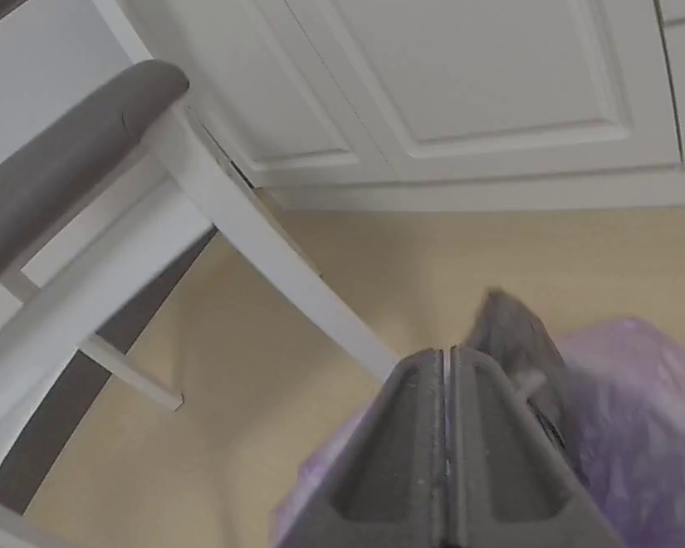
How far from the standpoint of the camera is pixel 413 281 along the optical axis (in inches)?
25.29

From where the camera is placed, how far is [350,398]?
580 millimetres

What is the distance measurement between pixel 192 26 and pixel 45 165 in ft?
1.674

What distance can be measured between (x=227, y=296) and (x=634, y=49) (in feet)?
2.662

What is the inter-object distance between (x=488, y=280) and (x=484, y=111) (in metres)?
0.227

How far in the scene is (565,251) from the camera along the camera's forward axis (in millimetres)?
511

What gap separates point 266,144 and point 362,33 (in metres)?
0.356

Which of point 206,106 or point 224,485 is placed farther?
point 206,106

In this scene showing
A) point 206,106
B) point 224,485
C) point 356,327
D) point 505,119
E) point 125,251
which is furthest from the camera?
point 206,106

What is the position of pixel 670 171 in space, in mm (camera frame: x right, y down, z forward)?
(373, -96, 393)

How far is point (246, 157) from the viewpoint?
846mm

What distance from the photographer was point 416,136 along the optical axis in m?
0.551

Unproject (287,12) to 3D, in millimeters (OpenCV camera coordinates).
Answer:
(-81, -314, 471)

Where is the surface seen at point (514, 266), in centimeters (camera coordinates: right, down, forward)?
(22.4, -0.2, 54.7)

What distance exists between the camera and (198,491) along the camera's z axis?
0.624m

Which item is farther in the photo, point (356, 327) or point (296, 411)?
point (296, 411)

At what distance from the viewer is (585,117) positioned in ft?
1.274

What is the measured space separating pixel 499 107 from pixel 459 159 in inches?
4.43

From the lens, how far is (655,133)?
1.171 feet

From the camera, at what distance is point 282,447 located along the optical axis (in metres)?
0.593

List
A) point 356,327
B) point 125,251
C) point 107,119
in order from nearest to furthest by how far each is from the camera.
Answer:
point 107,119
point 125,251
point 356,327

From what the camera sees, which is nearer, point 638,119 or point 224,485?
point 638,119

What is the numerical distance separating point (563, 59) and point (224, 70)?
0.525 metres
